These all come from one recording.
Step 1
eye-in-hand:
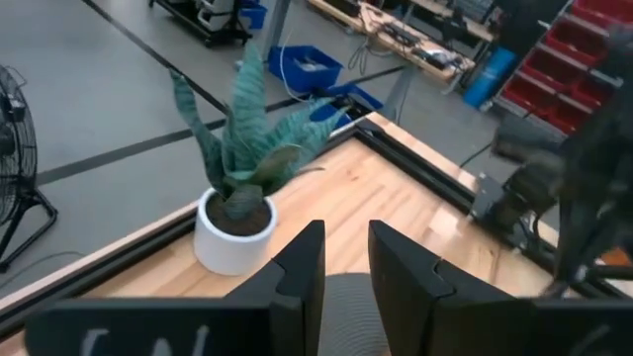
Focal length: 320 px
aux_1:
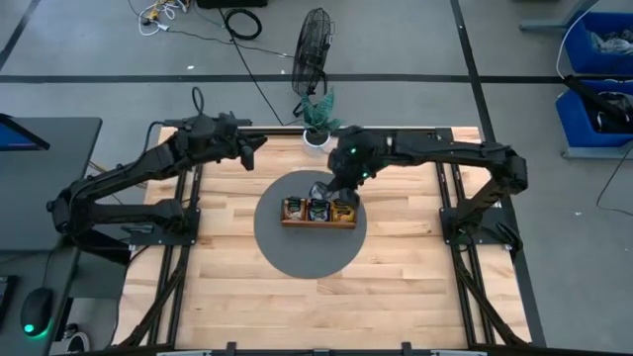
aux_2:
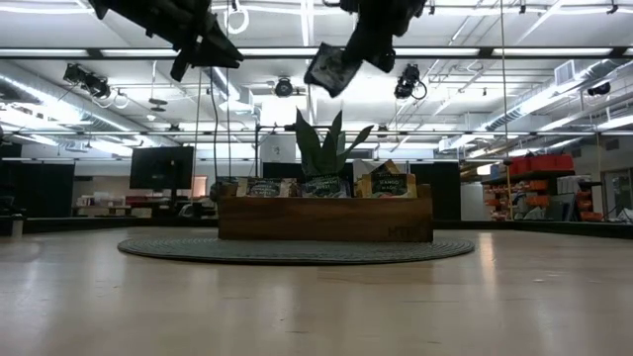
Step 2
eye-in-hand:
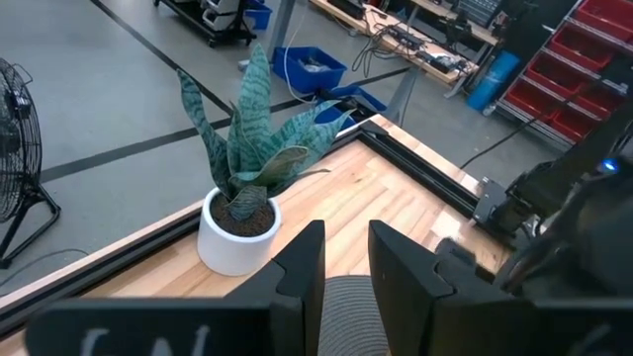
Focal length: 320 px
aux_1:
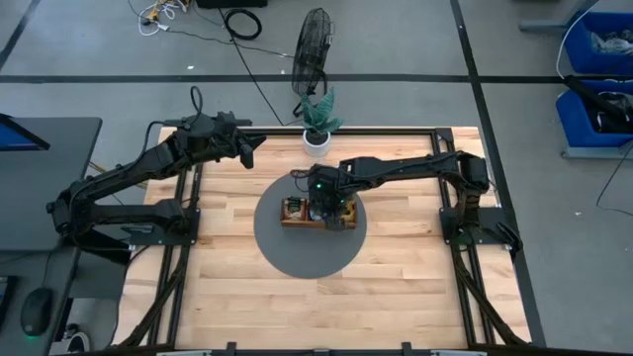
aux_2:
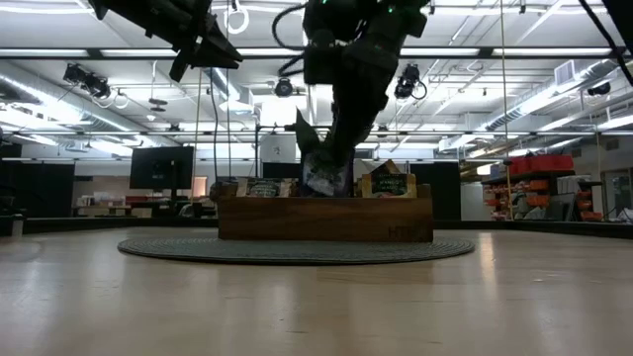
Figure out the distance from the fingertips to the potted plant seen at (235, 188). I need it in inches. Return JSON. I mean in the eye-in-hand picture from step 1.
{"value_in": 9.7}
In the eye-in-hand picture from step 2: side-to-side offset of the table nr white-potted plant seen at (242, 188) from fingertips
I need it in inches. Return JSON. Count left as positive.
{"left_in": 3.6}
